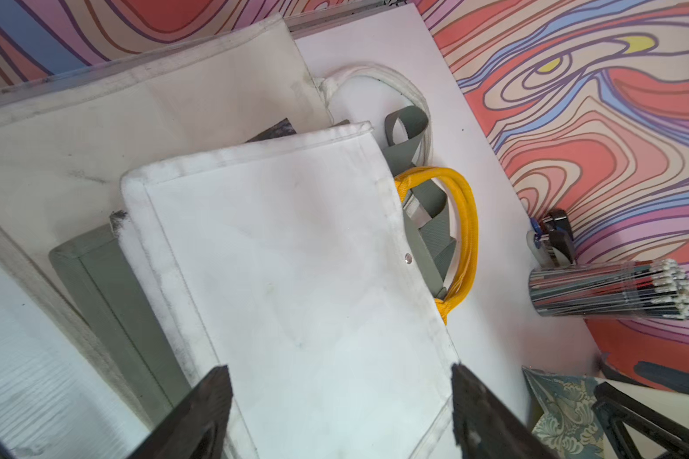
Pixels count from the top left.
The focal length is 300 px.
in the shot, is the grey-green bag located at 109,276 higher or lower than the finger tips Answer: Higher
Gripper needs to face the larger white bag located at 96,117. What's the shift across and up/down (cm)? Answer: Left: 20.1 cm and up: 4.6 cm
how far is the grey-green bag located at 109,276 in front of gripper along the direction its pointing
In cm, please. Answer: 10.6 cm
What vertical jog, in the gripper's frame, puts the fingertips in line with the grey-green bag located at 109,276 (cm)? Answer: Down: 4.1 cm
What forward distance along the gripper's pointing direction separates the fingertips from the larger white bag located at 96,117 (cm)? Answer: 19.1 cm
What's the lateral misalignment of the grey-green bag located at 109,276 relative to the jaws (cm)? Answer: Left: 16.1 cm
